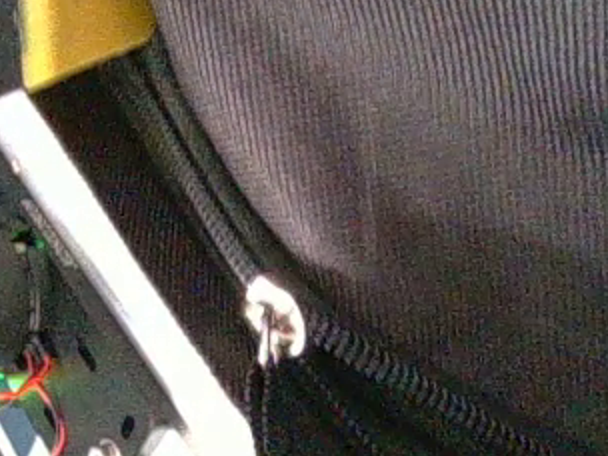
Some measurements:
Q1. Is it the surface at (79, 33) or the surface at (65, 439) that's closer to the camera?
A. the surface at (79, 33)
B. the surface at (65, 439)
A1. A.

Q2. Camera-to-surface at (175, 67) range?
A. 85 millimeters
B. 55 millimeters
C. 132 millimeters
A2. C.

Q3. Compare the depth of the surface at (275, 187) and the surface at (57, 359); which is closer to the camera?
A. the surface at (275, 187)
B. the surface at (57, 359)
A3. A.

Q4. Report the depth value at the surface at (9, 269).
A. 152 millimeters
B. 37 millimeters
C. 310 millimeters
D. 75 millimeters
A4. C.

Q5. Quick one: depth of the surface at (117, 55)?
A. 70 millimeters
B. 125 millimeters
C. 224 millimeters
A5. B.

